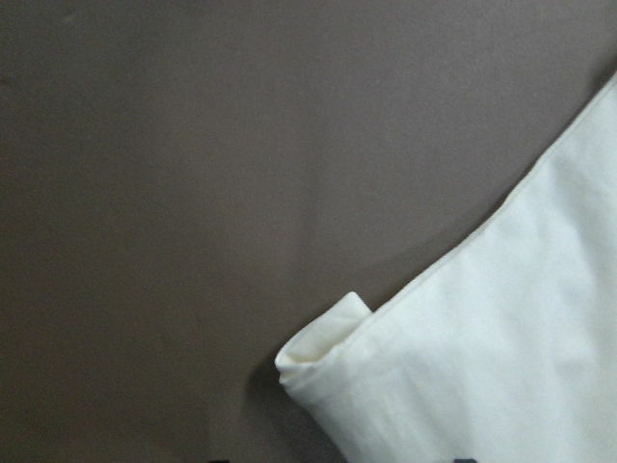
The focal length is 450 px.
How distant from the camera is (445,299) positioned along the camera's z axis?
0.169 m

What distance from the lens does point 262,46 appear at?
6.82 inches

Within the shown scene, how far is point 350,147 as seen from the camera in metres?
0.176

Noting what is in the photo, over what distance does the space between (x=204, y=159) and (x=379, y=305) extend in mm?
86

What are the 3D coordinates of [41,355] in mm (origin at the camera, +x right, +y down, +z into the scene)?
(-92, 42, 153)

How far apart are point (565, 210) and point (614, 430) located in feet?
0.295

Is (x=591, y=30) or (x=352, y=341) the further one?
(x=591, y=30)

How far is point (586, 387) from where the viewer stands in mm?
177

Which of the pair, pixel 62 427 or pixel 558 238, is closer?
pixel 62 427

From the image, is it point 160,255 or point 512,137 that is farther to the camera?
point 512,137

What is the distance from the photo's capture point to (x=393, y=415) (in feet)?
0.509

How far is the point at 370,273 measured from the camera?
17.4 centimetres

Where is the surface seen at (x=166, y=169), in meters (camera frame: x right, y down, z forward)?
(-0.052, -0.024, 0.164)

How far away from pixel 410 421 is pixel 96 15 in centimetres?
18.4

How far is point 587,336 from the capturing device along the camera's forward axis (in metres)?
0.181

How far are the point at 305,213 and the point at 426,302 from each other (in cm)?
5.6

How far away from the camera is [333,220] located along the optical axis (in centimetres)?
17.3

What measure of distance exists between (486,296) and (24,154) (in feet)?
0.581

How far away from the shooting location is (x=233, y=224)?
167 mm

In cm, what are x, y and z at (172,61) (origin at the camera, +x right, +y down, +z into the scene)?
(-5.1, -6.5, 16.8)

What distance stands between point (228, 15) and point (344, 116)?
5.8 cm
